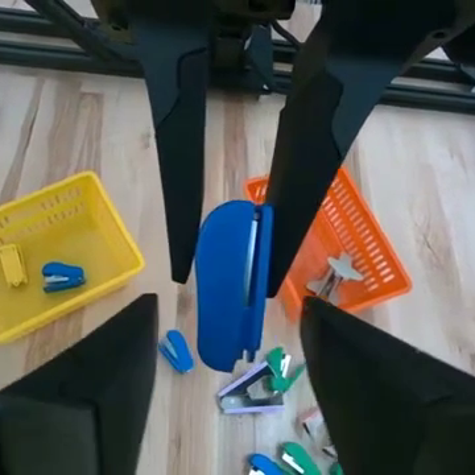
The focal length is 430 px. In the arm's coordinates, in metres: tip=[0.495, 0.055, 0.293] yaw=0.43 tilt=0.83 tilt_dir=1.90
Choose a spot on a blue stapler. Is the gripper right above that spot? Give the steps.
Blue stapler: pixel (228, 297)
Where the gripper would land: (231, 311)
Gap right in the image ≈ -0.004 m
Gap up in the image ≈ -0.001 m
Image right, in the arm's axes = (cos(yaw), sin(yaw)) = (cos(0.43), sin(0.43)) = (0.909, 0.417)
Image up, in the arm's axes = (-sin(yaw), cos(yaw)) = (-0.417, 0.909)
Move = gap right × image right + gap up × image up = -0.004 × (0.909, 0.417) + (-0.001) × (-0.417, 0.909) = (-0.003, -0.003) m
Target = tip + move = (0.495, 0.055) + (-0.003, -0.003) = (0.492, 0.052) m
Length of the move = √((-0.003)² + (-0.003)²) = 0.004 m
Lined up (within 0.02 m)? 0.004 < 0.02, so yes
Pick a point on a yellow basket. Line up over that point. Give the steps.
Yellow basket: pixel (33, 251)
Where the gripper would land: (231, 311)
Gap right in the image ≈ -0.137 m
Gap up in the image ≈ 0.148 m
Image right, in the arm's axes = (cos(yaw), sin(yaw)) = (cos(0.43), sin(0.43)) = (0.909, 0.417)
Image up, in the arm's axes = (-sin(yaw), cos(yaw)) = (-0.417, 0.909)
Move = gap right × image right + gap up × image up = -0.137 × (0.909, 0.417) + 0.148 × (-0.417, 0.909) = (-0.186, 0.077) m
Target = tip + move = (0.495, 0.055) + (-0.186, 0.077) = (0.309, 0.132) m
Length of the move = √((-0.186)² + 0.077²) = 0.201 m
Lined up to begin with (within 0.02 m)? 0.201 ≥ 0.02, so no
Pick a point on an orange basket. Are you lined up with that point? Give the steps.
Orange basket: pixel (355, 244)
Where the gripper would land: (231, 311)
Gap right in the image ≈ 0.189 m
Gap up in the image ≈ 0.161 m
Image right, in the arm's axes = (cos(yaw), sin(yaw)) = (cos(0.43), sin(0.43)) = (0.909, 0.417)
Image up, in the arm's axes = (-sin(yaw), cos(yaw)) = (-0.417, 0.909)
Move = gap right × image right + gap up × image up = 0.189 × (0.909, 0.417) + 0.161 × (-0.417, 0.909) = (0.105, 0.225) m
Target = tip + move = (0.495, 0.055) + (0.105, 0.225) = (0.600, 0.280) m
Length of the move = √(0.105² + 0.225²) = 0.248 m
Lined up (within 0.02 m)? 0.248 ≥ 0.02, so no
